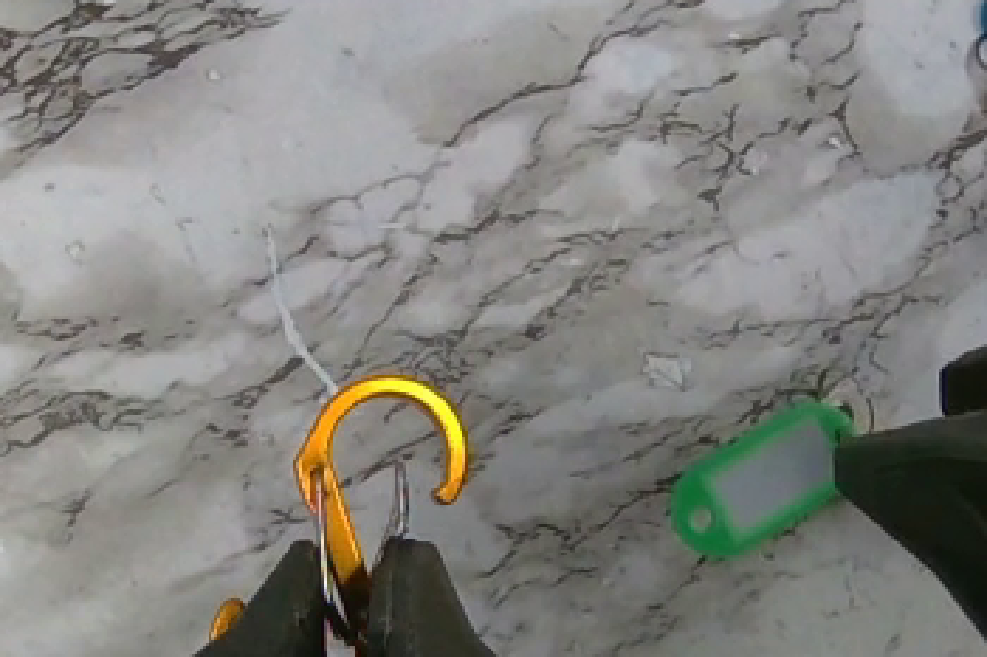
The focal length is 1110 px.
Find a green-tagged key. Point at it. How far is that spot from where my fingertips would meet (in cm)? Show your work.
Where the fingertips would meet: pixel (357, 567), depth: about 14.9 cm
Green-tagged key: pixel (748, 492), depth: about 24.7 cm
Ahead = object depth - fingertip depth = 24.7 - 14.9 = 9.8 cm
Right of the fingertips: about 8.3 cm
Down from the fingertips: about -0.5 cm
Straight-line distance = sqrt(ahead^2 + right^2 + down^2) = sqrt(9.8^2 + 8.3^2 + (-0.5)^2) = 12.9 cm
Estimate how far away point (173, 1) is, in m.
0.24
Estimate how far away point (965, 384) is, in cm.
21.7
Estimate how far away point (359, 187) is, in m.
0.24
